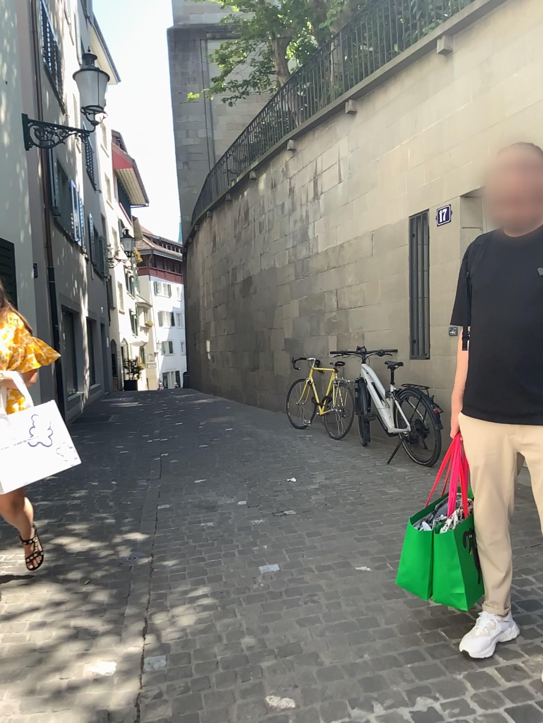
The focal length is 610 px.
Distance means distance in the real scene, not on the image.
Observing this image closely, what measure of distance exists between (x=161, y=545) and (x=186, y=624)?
45.4 inches

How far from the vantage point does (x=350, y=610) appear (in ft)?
9.08

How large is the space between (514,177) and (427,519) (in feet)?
4.31

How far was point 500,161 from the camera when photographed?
2045 millimetres

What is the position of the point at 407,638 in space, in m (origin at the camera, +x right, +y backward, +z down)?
(0.55, -2.47, 1.13)

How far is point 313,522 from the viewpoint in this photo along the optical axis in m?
4.08

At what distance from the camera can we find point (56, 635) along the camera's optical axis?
2.69m

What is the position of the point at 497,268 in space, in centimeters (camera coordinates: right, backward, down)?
(78, -212, -32)

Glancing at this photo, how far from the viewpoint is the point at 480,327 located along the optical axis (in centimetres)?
213

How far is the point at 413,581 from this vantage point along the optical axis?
7.82 feet

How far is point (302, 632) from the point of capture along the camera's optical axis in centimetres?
259

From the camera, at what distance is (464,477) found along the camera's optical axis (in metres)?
2.41

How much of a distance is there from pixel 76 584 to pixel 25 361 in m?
1.23

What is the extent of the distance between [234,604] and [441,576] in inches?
42.7

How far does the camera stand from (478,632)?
2242mm

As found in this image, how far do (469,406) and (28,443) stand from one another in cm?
206

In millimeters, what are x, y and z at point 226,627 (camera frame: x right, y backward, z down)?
(-206, -2699, 1188)
